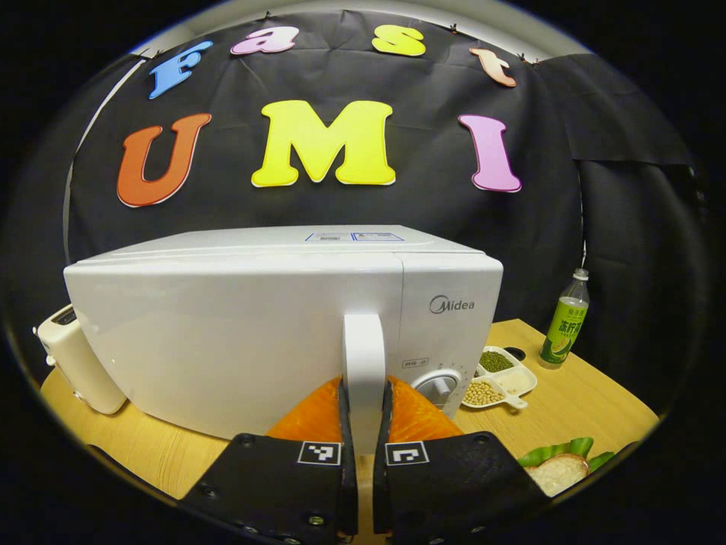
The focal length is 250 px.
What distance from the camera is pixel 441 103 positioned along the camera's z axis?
531 millimetres

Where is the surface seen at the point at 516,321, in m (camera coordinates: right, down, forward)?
(0.396, 0.142, 0.523)

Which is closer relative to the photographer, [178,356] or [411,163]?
[178,356]

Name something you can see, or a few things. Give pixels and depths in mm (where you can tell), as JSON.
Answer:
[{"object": "microwave oven", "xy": [280, 318], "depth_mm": 131}, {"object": "counter", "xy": [568, 393]}, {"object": "food", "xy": [556, 469]}]

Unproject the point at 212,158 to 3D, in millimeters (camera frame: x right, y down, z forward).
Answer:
(-376, -322, 451)

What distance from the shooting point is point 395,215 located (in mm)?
578

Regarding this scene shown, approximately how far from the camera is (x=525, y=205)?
1.864ft

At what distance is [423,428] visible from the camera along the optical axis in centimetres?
8.0

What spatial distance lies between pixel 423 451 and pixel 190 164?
0.703 m

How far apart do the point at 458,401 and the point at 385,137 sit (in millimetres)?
646

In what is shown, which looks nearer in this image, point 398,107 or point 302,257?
point 302,257

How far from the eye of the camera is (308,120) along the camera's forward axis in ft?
1.611

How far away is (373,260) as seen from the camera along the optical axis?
140mm

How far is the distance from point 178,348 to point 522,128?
965 millimetres

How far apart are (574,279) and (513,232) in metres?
0.336

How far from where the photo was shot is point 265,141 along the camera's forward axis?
0.481 m

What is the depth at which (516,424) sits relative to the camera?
21.7 centimetres

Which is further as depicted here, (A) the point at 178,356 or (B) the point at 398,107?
(B) the point at 398,107
